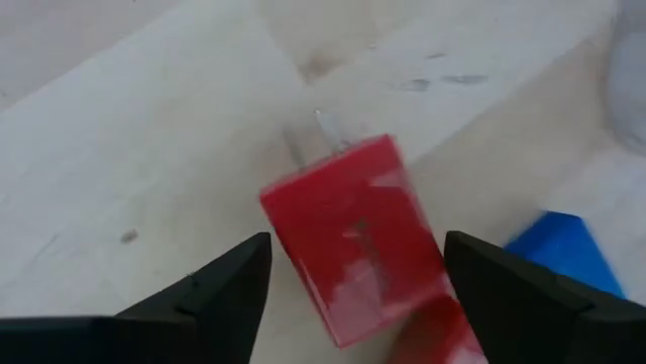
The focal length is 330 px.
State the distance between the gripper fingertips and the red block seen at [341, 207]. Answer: About 16 millimetres.
